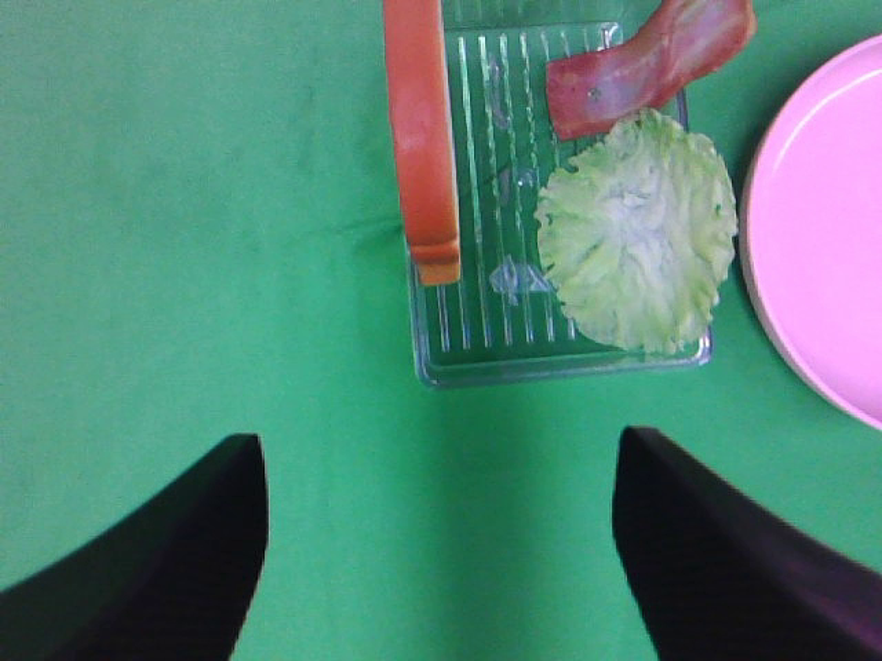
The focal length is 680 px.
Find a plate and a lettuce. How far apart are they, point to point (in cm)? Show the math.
Plate: at (813, 193), depth ≈ 35.7 cm
Lettuce: at (638, 221), depth ≈ 34.0 cm
Gap in the image plane ≈ 9.6 cm
Depth gap = 35.7 − 34.0 = 1.7 cm
Straight-line distance = √(gap in the image plane² + depth gap²) = √(9.6² + 1.7²) = 9.7 cm
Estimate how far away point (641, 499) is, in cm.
10.7
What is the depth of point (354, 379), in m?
0.34
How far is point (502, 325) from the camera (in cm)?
35.1
